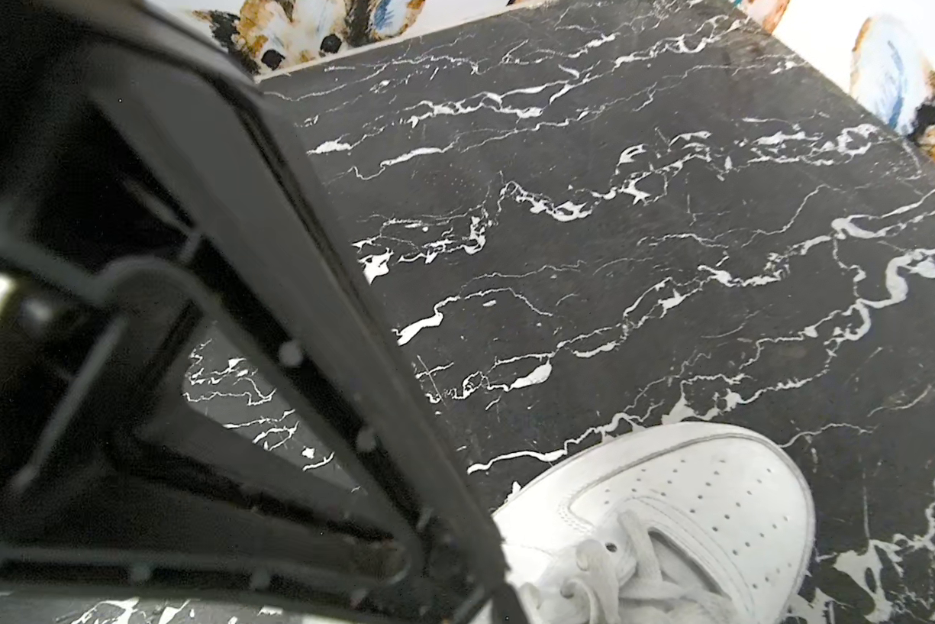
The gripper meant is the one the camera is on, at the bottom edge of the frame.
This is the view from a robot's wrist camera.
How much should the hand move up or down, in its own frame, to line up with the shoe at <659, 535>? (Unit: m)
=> 0.065 m down
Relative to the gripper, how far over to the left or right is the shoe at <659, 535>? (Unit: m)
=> 0.072 m right
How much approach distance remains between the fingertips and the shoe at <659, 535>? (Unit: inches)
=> 2.9 in
